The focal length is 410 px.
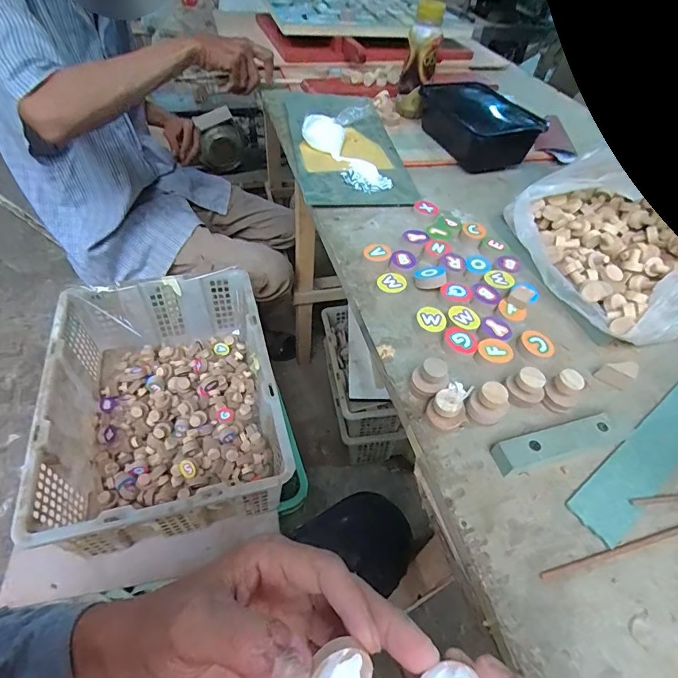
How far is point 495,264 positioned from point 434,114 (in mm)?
335

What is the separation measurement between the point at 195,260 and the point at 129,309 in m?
0.184

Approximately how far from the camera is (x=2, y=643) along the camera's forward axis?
24.8 centimetres

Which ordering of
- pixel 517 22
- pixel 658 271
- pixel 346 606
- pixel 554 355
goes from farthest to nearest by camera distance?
pixel 517 22, pixel 658 271, pixel 554 355, pixel 346 606

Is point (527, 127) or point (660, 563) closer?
point (660, 563)

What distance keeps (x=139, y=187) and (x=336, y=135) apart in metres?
0.468

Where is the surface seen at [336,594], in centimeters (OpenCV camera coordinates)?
(-0.1, 12.0, 19.2)

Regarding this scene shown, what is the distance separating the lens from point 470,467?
0.959ft

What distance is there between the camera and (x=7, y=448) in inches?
43.26

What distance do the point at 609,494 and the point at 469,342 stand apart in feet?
0.486

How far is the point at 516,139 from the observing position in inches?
21.92

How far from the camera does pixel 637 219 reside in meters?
0.447

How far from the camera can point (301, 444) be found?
45.31 inches

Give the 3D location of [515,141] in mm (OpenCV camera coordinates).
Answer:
(242, -271, 559)

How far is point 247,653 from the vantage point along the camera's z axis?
0.551 ft

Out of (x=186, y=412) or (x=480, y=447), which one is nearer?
(x=480, y=447)

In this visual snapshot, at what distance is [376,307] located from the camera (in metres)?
0.392

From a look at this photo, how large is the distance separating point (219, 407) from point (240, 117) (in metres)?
1.361

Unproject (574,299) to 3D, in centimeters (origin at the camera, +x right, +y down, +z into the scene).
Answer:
(22.7, -3.8, 39.3)

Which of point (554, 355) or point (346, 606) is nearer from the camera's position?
point (346, 606)

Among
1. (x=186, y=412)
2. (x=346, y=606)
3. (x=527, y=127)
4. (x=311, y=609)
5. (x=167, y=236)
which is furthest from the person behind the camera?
(x=167, y=236)

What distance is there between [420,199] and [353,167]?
10.6cm

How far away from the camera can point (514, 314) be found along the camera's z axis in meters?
0.383
